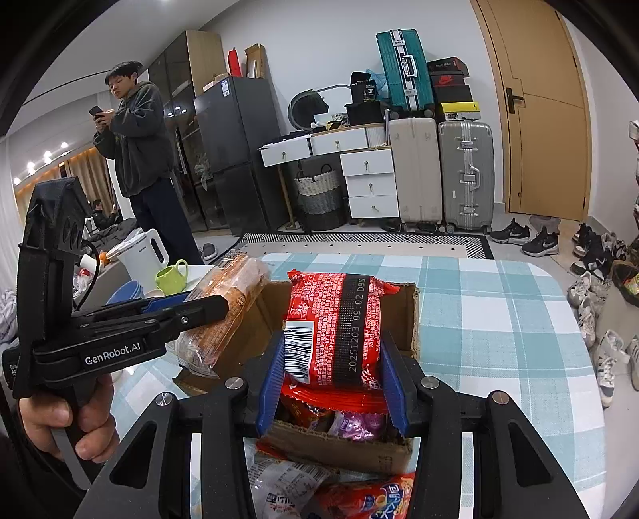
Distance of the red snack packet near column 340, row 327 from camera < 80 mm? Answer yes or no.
no
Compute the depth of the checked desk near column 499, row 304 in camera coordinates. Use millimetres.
353 mm
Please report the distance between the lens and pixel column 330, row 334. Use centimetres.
11.6 cm
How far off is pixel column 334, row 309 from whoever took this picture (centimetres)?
12.3 cm
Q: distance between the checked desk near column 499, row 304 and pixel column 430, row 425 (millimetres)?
400 mm
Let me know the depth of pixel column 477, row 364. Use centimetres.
27.4 cm
